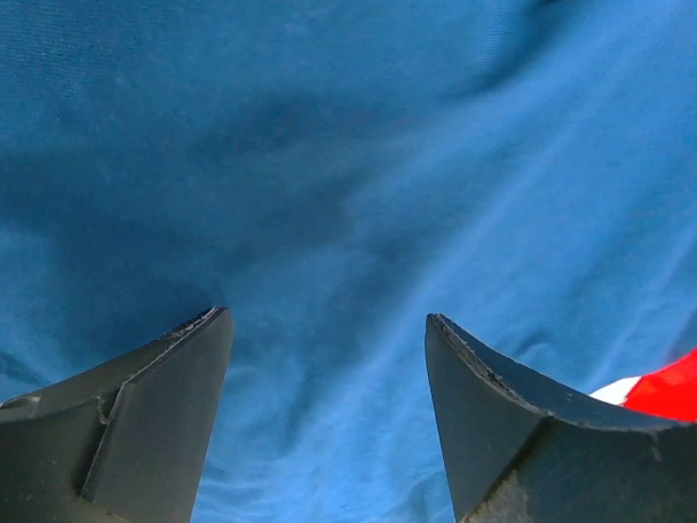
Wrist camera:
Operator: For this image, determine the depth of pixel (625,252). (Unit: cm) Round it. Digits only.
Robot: 29
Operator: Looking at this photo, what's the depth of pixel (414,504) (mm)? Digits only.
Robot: 383
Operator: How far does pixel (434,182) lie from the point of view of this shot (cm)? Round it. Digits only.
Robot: 18
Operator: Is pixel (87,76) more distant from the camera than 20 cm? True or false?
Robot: False.
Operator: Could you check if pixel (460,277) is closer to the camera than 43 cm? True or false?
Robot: True.
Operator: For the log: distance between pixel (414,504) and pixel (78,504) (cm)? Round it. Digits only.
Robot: 37
